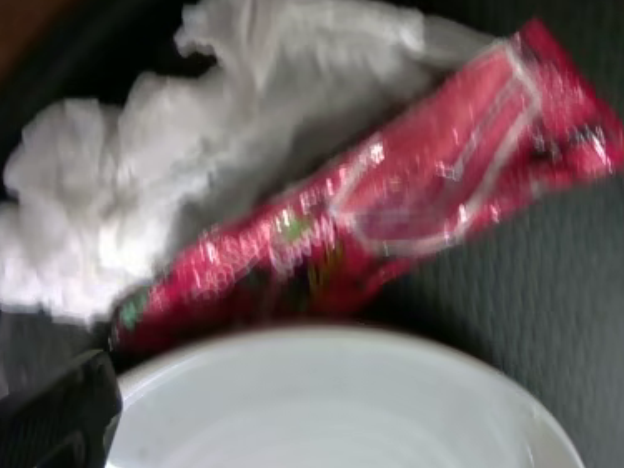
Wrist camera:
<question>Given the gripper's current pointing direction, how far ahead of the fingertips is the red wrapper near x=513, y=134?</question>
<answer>I'd say 0.050 m.</answer>
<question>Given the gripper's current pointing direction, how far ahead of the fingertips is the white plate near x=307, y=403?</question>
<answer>I'd say 0.049 m.</answer>
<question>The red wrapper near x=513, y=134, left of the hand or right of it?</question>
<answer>Going by the photo, right.</answer>
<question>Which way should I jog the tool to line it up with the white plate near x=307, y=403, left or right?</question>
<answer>Left, no doubt.</answer>
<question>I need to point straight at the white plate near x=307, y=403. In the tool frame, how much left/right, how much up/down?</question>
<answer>Move 0.023 m to the left and 0.061 m down.</answer>
